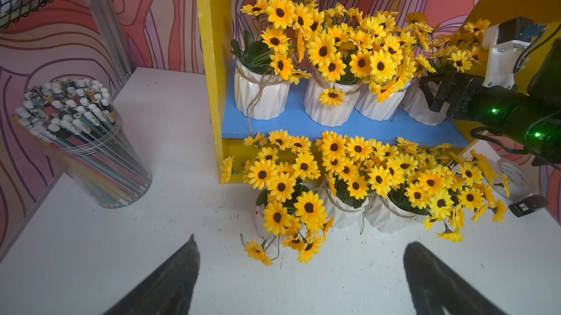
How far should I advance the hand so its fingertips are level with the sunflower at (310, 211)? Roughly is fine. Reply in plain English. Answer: Close to 12cm.
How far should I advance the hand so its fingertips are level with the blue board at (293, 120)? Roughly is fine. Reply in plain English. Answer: Close to 27cm.
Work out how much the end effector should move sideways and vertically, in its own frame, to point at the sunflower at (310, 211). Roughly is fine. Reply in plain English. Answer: The gripper should go 1cm right and 10cm down.
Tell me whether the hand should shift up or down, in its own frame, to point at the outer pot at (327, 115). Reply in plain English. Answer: It's down.
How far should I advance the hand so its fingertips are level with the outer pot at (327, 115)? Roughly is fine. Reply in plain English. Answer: Close to 27cm.
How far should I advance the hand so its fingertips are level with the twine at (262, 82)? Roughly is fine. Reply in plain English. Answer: Close to 24cm.
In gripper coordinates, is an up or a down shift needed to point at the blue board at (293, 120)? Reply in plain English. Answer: Go down.
